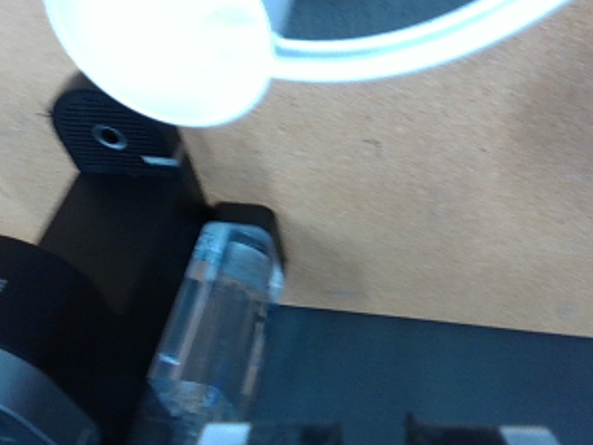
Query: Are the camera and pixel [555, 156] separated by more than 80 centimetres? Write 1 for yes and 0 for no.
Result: 0
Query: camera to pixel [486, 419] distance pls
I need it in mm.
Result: 688 millimetres.
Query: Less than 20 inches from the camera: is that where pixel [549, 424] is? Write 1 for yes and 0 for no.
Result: 0
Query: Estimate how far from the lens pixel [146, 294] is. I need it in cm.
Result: 54 centimetres.
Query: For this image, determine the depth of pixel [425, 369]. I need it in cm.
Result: 73 centimetres.
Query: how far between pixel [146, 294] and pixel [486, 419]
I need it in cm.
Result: 42 centimetres.
